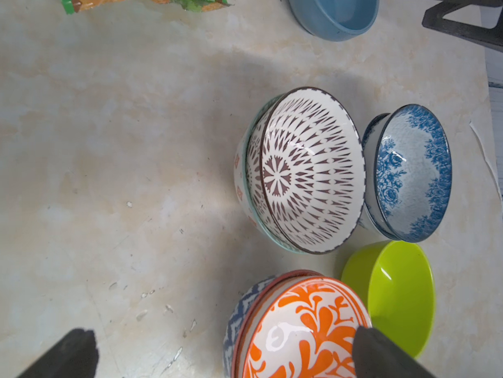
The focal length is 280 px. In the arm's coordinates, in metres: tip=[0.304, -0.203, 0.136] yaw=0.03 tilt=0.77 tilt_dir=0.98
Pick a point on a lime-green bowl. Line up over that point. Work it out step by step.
Lime-green bowl: pixel (388, 273)
Going straight down, the gripper lands at: (131, 269)
Offset right in the picture ~ 0.273 m
Offset up in the picture ~ -0.024 m
Picture right, in the arm's axes = (cos(yaw), sin(yaw)) = (cos(0.03), sin(0.03)) = (1.000, 0.030)
Picture up, in the arm's axes = (-sin(yaw), cos(yaw)) = (-0.030, 1.000)
Move = offset right * picture right + offset up * picture up = 0.273 * (1.000, 0.030) + (-0.024) * (-0.030, 1.000) = (0.274, -0.016) m
Target = tip + move = (0.304, -0.203) + (0.274, -0.016) = (0.578, -0.219) m
Length of the move = sqrt(0.274**2 + (-0.016)**2) = 0.274 m
Lined up before the move (within 0.02 m)? 0.274 >= 0.02, so no
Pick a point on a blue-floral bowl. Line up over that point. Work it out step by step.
Blue-floral bowl: pixel (404, 140)
Going straight down, the gripper lands at: (131, 269)
Offset right in the picture ~ 0.258 m
Offset up in the picture ~ 0.107 m
Picture right, in the arm's axes = (cos(yaw), sin(yaw)) = (cos(0.03), sin(0.03)) = (1.000, 0.030)
Picture up, in the arm's axes = (-sin(yaw), cos(yaw)) = (-0.030, 1.000)
Move = offset right * picture right + offset up * picture up = 0.258 * (1.000, 0.030) + 0.107 * (-0.030, 1.000) = (0.255, 0.115) m
Target = tip + move = (0.304, -0.203) + (0.255, 0.115) = (0.559, -0.088) m
Length of the move = sqrt(0.255**2 + 0.115**2) = 0.280 m
Lined up before the move (within 0.02 m)? 0.280 >= 0.02, so no
